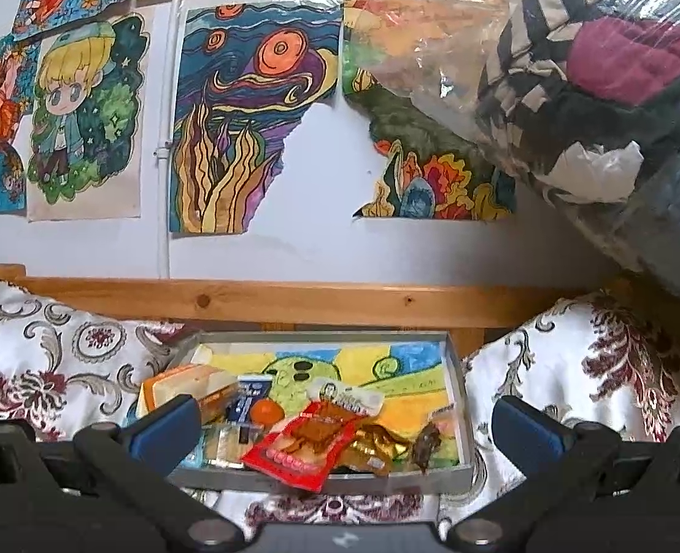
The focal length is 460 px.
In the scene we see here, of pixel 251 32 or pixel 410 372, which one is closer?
pixel 410 372

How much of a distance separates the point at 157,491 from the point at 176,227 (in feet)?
2.180

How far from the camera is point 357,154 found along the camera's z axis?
645 mm

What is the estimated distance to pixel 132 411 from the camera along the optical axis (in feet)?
1.493

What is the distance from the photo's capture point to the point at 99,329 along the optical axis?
0.523m

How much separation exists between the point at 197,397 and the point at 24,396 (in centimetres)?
20.5

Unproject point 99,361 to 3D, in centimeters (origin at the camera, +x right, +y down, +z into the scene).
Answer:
(-28.8, 10.0, 48.4)

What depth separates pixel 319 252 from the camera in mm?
668

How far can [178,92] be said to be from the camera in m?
0.647

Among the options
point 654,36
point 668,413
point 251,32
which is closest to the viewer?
point 654,36

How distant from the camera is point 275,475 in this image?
14.09 inches

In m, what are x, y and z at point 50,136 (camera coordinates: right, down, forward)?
(-0.520, -0.254, 0.673)

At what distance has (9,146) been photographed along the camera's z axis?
0.683m

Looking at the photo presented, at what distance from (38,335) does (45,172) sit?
37.3 centimetres

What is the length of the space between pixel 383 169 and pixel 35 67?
0.688 meters

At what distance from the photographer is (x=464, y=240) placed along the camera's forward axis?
0.647m

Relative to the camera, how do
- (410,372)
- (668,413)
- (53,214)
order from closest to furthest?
(668,413) → (410,372) → (53,214)

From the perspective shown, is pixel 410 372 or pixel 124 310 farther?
pixel 124 310

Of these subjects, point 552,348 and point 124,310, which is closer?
point 552,348

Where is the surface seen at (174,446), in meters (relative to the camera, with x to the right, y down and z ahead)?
(-0.043, 0.043, 0.106)

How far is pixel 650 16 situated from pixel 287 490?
53.4 cm

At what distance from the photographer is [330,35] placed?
2.030ft

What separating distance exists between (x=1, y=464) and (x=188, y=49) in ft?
2.356
